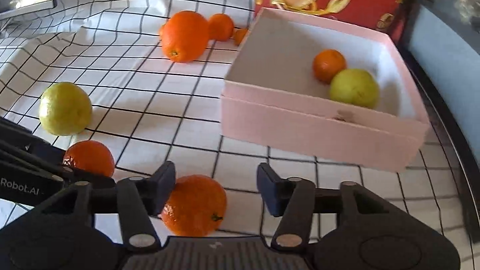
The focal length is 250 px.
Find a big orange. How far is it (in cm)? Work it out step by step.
Location: (186, 33)
Edge pixels: (161, 36), (209, 36)
Size in the image = 209 − 161 = 48 px
Real size ≈ 6.6 cm
Distance from the camera = focal length × real size / size in the image = 250 × 6.6 / 48 = 34.4 cm
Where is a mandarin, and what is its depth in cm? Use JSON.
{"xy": [328, 62], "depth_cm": 28.9}
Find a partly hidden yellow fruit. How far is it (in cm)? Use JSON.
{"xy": [65, 108], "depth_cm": 22.4}
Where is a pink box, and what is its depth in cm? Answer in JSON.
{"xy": [273, 101], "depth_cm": 20.2}
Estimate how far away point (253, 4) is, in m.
0.427
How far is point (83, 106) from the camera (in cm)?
24.1
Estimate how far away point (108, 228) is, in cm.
17.2
